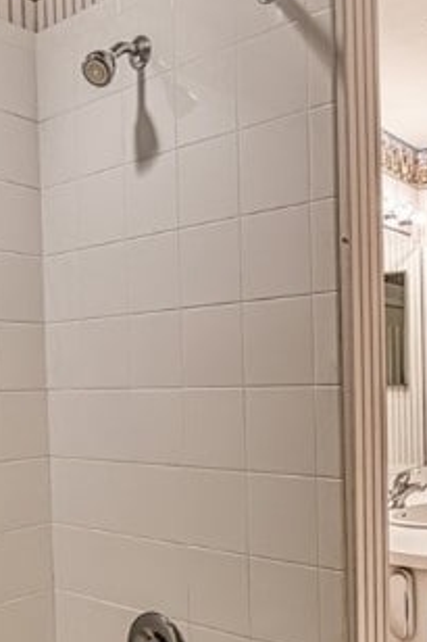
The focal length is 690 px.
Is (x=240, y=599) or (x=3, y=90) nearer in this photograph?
(x=240, y=599)

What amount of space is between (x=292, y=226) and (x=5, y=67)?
87 cm

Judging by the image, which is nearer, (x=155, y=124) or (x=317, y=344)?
(x=317, y=344)

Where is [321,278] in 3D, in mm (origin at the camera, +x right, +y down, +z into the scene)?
(183, -65, 1139)

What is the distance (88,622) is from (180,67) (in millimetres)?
1191

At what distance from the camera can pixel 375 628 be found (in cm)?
112

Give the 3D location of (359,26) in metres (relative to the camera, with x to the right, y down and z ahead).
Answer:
(0.25, -0.48, 1.19)

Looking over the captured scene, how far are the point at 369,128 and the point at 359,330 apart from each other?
13.9 inches

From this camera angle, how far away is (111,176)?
5.04ft

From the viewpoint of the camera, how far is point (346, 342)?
111cm

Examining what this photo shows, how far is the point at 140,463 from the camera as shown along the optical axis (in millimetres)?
1437

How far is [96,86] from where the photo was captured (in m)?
1.51

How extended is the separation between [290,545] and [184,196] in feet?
2.25

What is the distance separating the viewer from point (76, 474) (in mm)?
1585

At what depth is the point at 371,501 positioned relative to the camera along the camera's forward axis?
1123 mm

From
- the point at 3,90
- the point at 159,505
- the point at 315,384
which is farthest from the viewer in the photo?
the point at 3,90

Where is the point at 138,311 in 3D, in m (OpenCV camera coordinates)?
(-0.15, -0.01, 1.46)

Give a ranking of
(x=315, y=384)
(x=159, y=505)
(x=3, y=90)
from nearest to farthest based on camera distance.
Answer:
(x=315, y=384) < (x=159, y=505) < (x=3, y=90)

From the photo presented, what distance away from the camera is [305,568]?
44.4 inches

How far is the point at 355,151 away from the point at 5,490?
1042 millimetres

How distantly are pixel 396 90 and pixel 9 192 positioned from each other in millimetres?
1587

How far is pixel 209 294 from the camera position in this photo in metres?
1.32

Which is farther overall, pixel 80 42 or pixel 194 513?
pixel 80 42
